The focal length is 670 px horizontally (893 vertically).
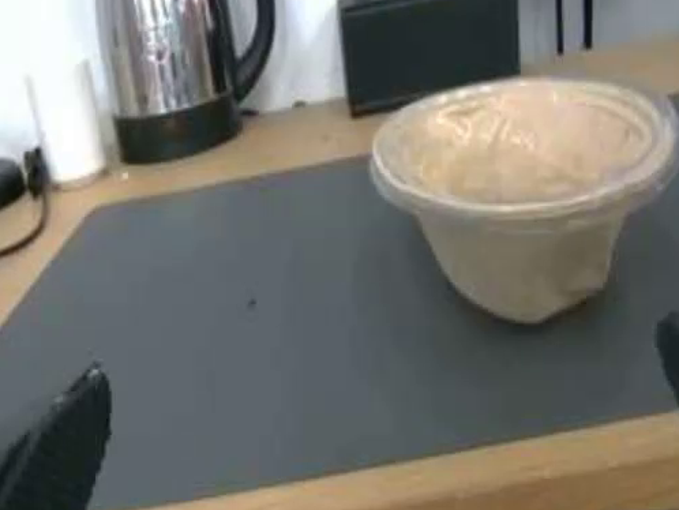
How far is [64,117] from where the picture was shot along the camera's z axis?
0.669 m

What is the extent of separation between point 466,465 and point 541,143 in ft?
0.704

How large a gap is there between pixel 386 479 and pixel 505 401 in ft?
0.197

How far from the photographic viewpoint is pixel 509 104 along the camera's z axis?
16.79 inches

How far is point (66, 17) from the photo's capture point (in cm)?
82.2

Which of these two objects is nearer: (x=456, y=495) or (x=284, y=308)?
(x=456, y=495)

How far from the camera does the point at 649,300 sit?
31.8cm

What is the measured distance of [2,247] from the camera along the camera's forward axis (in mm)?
570

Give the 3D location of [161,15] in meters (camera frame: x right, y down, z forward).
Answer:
(-0.182, -0.182, 0.686)

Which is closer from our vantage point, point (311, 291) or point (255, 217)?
point (311, 291)

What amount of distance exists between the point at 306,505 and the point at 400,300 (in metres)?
0.142

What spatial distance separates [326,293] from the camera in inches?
15.01

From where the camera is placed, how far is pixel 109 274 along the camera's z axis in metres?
0.460

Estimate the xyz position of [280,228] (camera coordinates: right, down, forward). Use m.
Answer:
(-0.044, -0.013, 0.488)

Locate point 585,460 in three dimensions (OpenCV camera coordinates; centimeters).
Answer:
(8.6, 5.4, 23.2)

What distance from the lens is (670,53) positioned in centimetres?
78.2

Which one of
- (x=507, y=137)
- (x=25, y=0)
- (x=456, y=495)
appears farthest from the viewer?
(x=25, y=0)

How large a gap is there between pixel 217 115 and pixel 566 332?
512 mm

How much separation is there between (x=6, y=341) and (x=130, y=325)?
0.262ft

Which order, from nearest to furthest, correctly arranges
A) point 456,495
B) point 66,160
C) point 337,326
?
point 456,495, point 337,326, point 66,160

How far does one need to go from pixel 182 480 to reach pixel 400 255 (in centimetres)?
19.3

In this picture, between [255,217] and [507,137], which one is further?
[255,217]

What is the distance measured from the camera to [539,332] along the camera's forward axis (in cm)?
31.0
